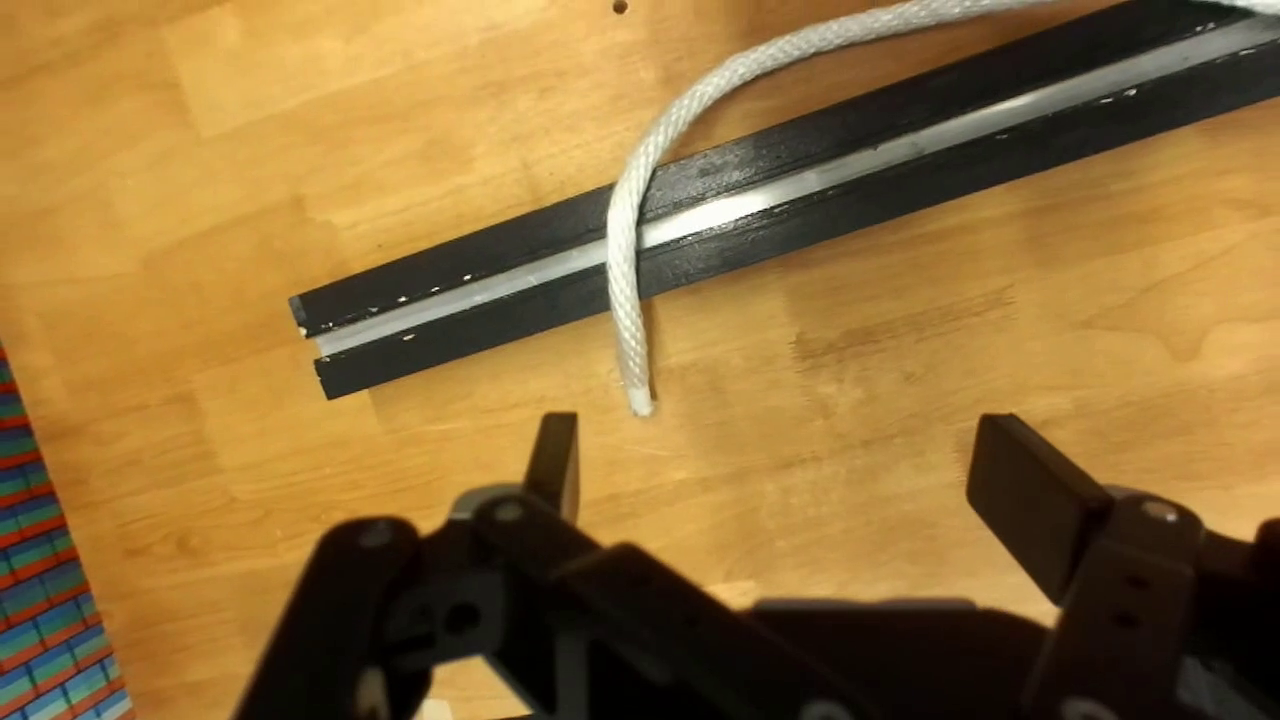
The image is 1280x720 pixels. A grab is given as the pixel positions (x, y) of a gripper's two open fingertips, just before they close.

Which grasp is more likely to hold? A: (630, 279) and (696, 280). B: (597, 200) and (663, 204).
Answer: B

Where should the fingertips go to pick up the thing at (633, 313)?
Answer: [[592, 239], [656, 245]]

